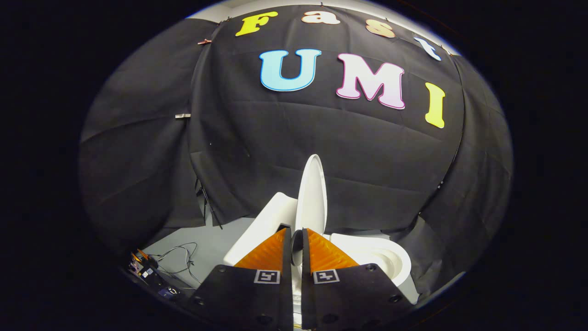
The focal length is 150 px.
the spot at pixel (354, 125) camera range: 70.7cm.
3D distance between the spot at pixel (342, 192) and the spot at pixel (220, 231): 125.3cm.
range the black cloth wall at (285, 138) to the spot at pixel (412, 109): 77.4cm.
